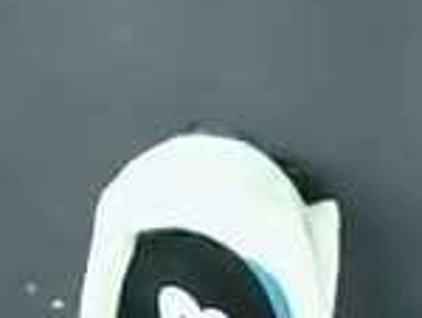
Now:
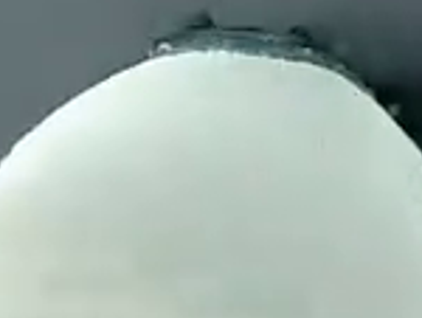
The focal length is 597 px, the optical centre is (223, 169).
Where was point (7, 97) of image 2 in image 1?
[85, 155]
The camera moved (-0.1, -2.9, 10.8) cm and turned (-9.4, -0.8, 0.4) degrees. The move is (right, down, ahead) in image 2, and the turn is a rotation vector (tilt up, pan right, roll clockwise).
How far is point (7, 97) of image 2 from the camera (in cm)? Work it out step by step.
Match in image 1: (85, 155)
Lens distortion: too large to triangulate
Estimated depth ~ 14.9 cm
